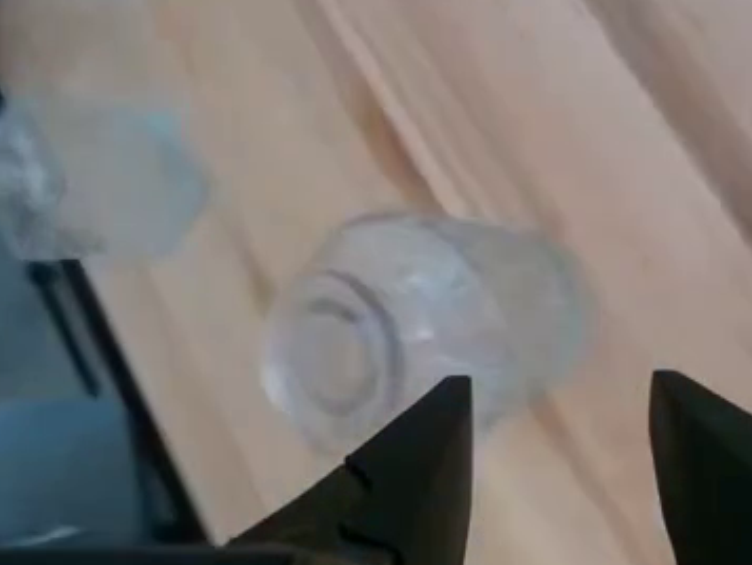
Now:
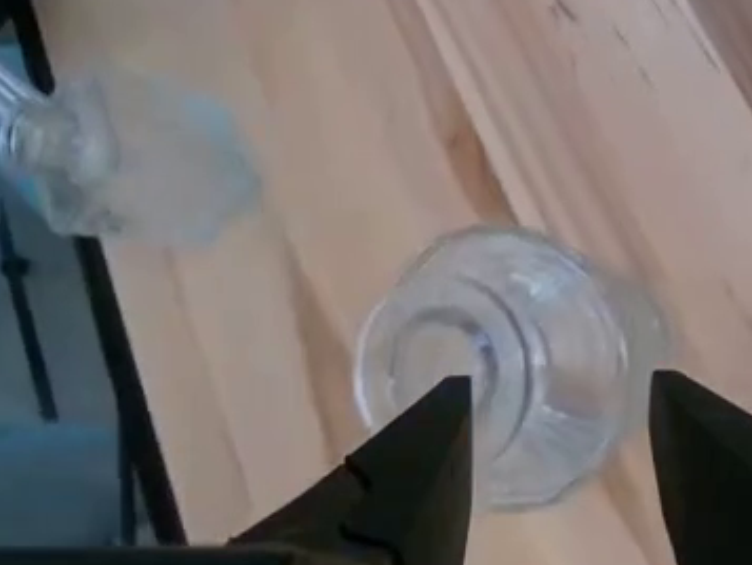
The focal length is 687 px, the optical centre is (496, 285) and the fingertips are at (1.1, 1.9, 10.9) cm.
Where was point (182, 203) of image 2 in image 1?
[136, 215]
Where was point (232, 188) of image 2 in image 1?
[185, 194]
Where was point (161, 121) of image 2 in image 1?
[103, 139]
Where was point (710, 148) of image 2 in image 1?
[595, 104]
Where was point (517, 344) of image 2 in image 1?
[390, 326]
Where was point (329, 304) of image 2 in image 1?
[286, 290]
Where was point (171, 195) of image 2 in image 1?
[123, 209]
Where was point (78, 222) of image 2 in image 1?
[40, 248]
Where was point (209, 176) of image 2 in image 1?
[156, 186]
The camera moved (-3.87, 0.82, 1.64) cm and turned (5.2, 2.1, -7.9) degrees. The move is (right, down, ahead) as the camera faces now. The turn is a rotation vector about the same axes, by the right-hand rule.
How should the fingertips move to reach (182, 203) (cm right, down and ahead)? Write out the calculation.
Same point in image 1: (136, 215)
Lens distortion: small
With the camera's turn undone = (136, 215) rotated by (-5.2, -2.1, 7.9) degrees = (116, 226)
Shift in x = 116 - 182 = -66 px
Pixels from centre = 116 - 496 = -380 px
Depth = (focal length · move right - pixels from centre · move ahead) / shift = (687 · (-3.87) - (-380) · 1.64) / (-66) = (-2658.69 - (-623.2)) / (-66) = -2035.49 / (-66) = 30.8 cm
Right of the camera ≈ -14.3 cm
Down from the camera ≈ -3.7 cm
From the fingertips = (right, down, depth) - fingertips = (-14.3, -3.7, 30.8) - (1.1, 1.9, 10.9) = (-15.4, -5.6, 19.9) cm
Between the fingers? no
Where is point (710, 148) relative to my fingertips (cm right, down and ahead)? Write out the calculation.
Same point in image 1: (595, 104)
Lens distortion: small
With the camera's turn undone = (595, 104) rotated by (-5.2, -2.1, 7.9) degrees = (587, 183)
Shift in x = 587 - 710 = -123 px
Pixels from centre = 587 - 496 = 91 px
Depth = (focal length · move right - pixels from centre · move ahead) / shift = (687 · (-3.87) - 91 · 1.64) / (-123) = (-2658.69 - 149.24) / (-123) = -2807.93 / (-123) = 22.8 cm
Right of the camera = (x - centre x) · depth / focal length = (710 - 496) · 22.8 / 687 = 7.1 cm
Down from the camera = (y - centre y) · depth / focal length = (148 - 285) · 22.8 / 687 = -4.5 cm
From the fingertips = (right, down, depth) - fingertips = (7.1, -4.5, 22.8) - (1.1, 1.9, 10.9) = (6.0, -6.4, 11.9) cm
Between the fingers? no
